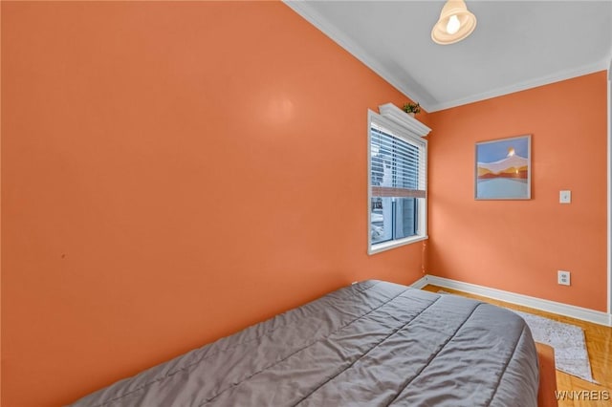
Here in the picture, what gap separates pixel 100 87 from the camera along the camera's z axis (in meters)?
0.86

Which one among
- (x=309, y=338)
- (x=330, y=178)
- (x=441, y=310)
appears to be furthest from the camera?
(x=330, y=178)

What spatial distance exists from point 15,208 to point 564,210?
12.8ft

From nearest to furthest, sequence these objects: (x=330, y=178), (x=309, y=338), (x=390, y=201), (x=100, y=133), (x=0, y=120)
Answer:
(x=0, y=120) < (x=100, y=133) < (x=309, y=338) < (x=330, y=178) < (x=390, y=201)

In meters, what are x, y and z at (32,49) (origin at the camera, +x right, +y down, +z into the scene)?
(-0.86, -0.48, 0.75)

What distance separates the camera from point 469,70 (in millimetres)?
2395

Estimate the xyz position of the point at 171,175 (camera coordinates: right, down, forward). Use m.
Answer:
(-0.58, -0.12, 1.03)

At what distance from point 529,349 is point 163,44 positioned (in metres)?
2.02

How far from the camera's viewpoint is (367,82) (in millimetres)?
2219

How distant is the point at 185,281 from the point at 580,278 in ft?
11.5

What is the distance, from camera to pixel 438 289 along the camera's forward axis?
3.10 m

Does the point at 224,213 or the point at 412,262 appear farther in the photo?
the point at 412,262

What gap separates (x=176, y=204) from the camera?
1.04 metres

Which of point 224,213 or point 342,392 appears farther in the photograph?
point 224,213

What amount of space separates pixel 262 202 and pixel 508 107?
3069mm

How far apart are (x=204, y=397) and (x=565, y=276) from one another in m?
3.40

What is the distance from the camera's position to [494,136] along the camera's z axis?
280 cm

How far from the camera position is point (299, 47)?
1612 mm

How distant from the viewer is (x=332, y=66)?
186cm

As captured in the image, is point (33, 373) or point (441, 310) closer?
point (33, 373)

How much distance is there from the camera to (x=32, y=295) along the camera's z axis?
743mm

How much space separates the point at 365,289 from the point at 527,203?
7.61ft

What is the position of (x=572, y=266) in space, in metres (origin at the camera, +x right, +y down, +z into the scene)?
(2.67, 0.63, 2.41)
